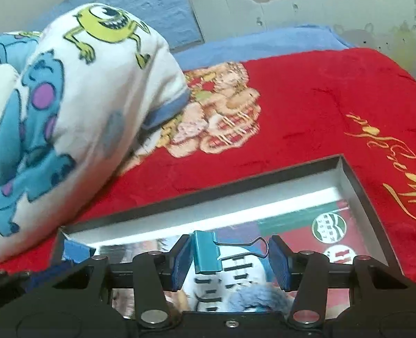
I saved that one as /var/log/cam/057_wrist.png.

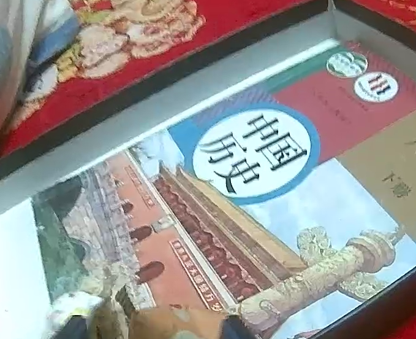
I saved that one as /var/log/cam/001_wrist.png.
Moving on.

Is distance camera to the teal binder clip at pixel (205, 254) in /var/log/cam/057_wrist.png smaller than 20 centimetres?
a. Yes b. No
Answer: a
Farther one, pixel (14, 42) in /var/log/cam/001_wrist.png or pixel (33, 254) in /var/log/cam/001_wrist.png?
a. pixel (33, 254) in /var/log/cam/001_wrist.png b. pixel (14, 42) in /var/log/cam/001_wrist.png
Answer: b
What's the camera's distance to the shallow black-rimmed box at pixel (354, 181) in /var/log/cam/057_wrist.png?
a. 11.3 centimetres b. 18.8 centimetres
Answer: b
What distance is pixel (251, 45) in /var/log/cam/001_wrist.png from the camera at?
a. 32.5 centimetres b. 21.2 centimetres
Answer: a
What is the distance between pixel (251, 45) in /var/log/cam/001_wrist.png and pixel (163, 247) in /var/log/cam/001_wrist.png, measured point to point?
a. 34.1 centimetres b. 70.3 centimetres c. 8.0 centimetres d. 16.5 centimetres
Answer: d
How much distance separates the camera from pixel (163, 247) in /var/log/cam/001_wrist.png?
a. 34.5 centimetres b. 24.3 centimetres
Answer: b
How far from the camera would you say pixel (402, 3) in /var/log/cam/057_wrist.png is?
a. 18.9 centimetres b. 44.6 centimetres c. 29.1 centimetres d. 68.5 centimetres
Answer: d
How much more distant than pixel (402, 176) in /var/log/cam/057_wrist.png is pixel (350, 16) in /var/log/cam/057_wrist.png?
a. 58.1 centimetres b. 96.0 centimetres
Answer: a
